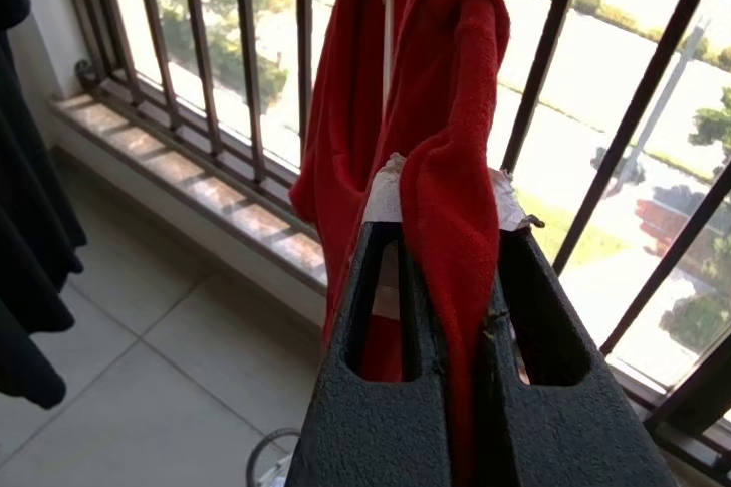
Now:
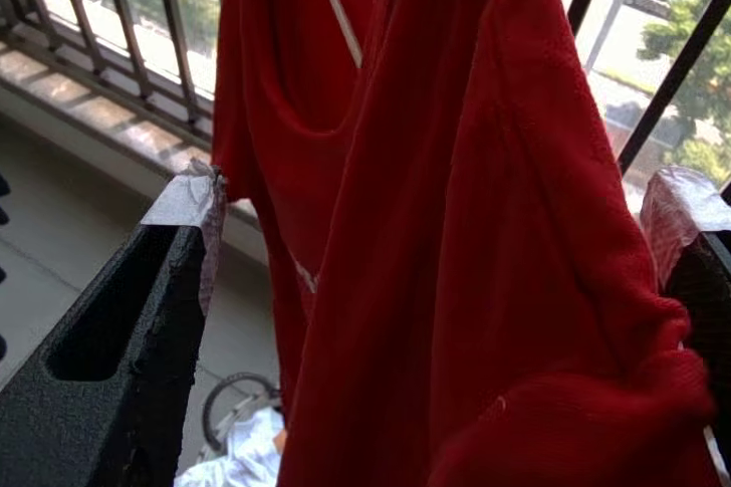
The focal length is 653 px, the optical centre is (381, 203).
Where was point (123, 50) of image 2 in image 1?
[199, 110]
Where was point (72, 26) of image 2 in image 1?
[156, 85]
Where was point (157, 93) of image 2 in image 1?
[226, 152]
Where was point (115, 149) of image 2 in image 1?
[183, 201]
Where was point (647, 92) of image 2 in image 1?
[698, 177]
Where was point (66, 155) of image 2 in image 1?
[135, 203]
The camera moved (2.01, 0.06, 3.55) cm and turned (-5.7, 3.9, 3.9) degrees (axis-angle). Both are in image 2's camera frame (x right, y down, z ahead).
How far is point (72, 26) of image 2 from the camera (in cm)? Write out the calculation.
In image 1: (156, 85)
Lens distortion: small
With the camera's turn undone = (156, 85) rotated by (5.7, -3.9, -3.9) degrees = (89, 30)
Parallax in x = 89 - 72 = 17 px
Pixels from centre = 89 - 381 = -292 px
Depth = (focal length × move right - pixels from centre × move ahead) / parallax = (653 × 2.01 - (-292) × 3.55) / 17 = (1312.53 - (-1036.6)) / 17 = 2349.13 / 17 = 138.2 cm
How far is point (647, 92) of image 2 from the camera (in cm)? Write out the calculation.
In image 1: (698, 177)
Lens distortion: small
With the camera's turn undone = (698, 177) rotated by (5.7, -3.9, -3.9) degrees = (643, 94)
Parallax in x = 643 - 647 = -4 px, too small to triangulate
Estimated depth ≈ 78.5 cm
